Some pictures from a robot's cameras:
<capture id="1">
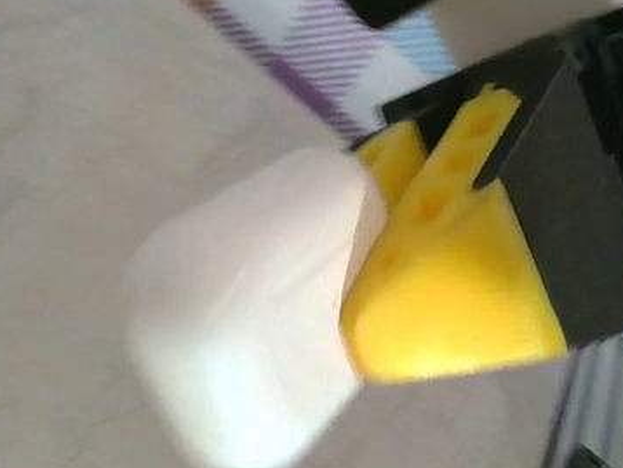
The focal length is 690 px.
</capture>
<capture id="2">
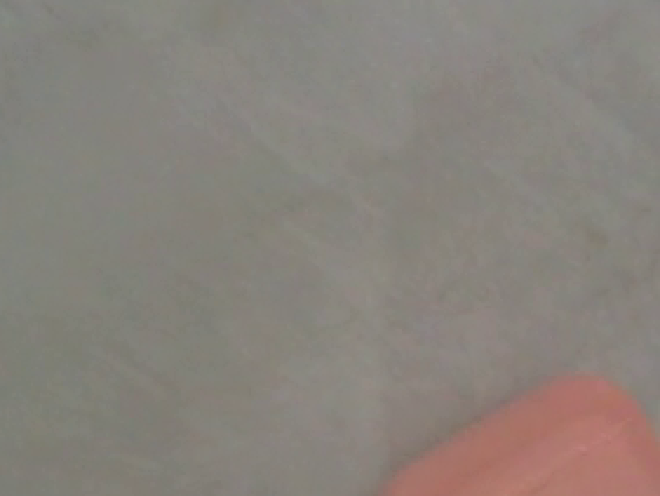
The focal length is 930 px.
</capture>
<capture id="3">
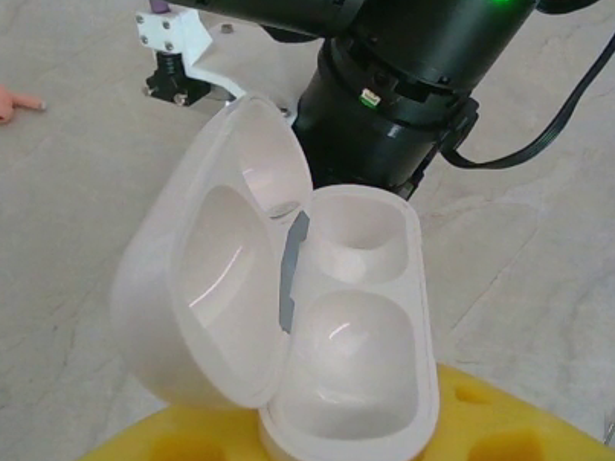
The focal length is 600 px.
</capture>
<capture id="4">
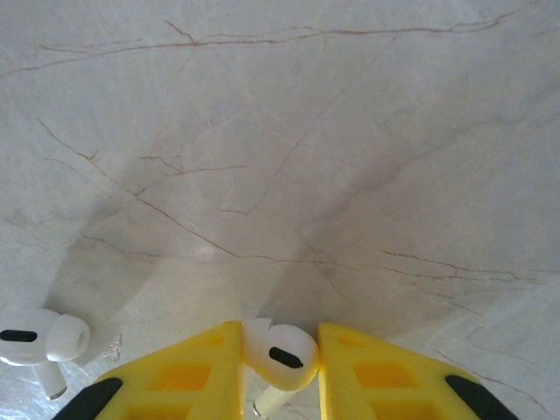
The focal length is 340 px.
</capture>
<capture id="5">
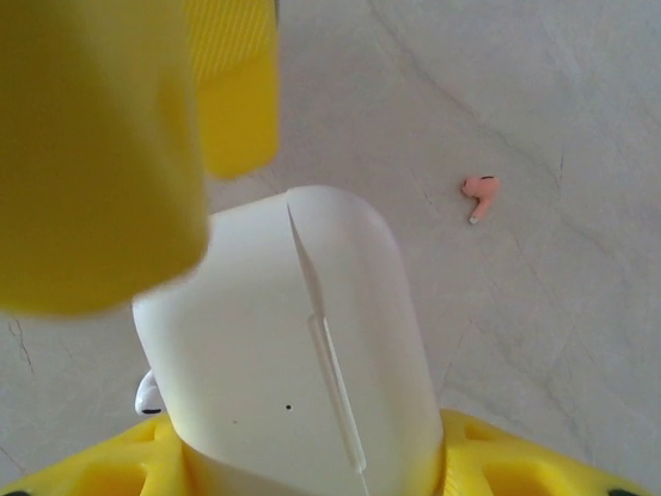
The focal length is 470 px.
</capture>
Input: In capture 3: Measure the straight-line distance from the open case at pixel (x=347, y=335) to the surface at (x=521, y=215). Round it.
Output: 0.33 m
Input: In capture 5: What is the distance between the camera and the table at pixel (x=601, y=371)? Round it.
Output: 0.31 m
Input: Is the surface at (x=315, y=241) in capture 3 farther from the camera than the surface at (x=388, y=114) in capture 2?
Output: No
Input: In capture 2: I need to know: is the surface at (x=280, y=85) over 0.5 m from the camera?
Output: No
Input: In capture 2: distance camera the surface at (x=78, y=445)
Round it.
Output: 0.18 m
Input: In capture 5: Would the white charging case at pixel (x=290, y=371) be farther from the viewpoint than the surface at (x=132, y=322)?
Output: No
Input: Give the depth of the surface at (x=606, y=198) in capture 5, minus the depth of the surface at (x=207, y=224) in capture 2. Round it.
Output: 0.15 m
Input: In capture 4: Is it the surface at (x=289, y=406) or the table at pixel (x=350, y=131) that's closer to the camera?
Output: The table at pixel (x=350, y=131)
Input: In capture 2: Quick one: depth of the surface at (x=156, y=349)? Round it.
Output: 0.18 m
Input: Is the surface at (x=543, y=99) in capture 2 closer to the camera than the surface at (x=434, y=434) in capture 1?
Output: Yes
